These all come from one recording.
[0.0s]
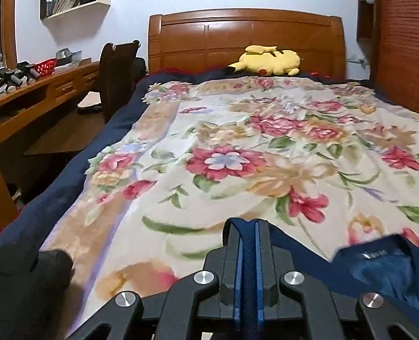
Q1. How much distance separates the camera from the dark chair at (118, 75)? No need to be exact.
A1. 1165 millimetres

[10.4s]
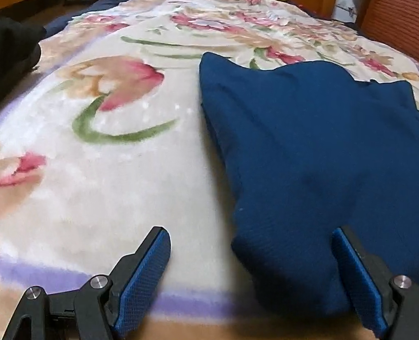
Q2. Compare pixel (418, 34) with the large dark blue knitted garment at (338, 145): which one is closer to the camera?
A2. the large dark blue knitted garment at (338, 145)

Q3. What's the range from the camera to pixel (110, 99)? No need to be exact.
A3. 242 millimetres

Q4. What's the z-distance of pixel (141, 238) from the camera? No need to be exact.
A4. 132 millimetres

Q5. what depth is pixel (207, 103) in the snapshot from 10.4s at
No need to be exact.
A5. 199 millimetres

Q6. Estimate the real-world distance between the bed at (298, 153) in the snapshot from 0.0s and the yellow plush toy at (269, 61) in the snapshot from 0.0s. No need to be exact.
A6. 1004 millimetres

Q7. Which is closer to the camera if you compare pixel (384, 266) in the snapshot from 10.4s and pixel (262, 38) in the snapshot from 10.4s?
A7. pixel (384, 266) in the snapshot from 10.4s

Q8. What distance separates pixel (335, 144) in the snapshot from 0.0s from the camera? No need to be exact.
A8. 678 millimetres

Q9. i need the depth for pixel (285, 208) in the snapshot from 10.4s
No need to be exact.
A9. 109 millimetres

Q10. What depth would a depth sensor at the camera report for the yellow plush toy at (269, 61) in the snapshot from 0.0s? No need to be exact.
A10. 1435 millimetres

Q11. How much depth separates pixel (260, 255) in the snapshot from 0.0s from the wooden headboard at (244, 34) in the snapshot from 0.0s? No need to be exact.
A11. 1457 millimetres

